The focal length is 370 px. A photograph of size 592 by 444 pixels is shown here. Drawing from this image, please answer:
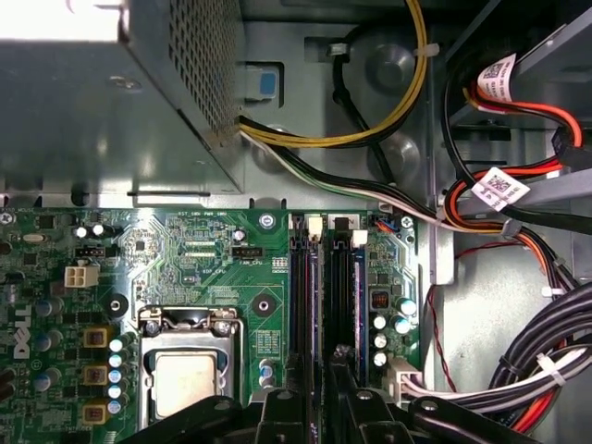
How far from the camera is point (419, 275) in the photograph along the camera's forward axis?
0.654 feet

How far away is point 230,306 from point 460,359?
0.13 meters

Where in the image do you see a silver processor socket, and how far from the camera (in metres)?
[185, 379], 0.179 metres

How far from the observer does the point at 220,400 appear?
0.10m

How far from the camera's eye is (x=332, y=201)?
0.20 metres

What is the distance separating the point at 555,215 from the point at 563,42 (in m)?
0.06

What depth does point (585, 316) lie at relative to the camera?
13.4 cm

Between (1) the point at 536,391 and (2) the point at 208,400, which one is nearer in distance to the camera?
(2) the point at 208,400

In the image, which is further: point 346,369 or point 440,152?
point 440,152

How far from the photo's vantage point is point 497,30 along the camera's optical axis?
0.521 feet

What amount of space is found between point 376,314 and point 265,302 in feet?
0.18

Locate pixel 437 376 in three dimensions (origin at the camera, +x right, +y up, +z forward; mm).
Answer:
(78, -82, 199)

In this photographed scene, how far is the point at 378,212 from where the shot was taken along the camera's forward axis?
192mm

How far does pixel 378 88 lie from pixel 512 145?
81 mm

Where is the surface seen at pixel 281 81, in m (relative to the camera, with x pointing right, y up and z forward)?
(-0.008, 0.081, 0.206)

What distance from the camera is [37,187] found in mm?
176

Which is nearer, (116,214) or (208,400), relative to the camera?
(208,400)

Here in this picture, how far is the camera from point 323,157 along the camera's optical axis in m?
0.20
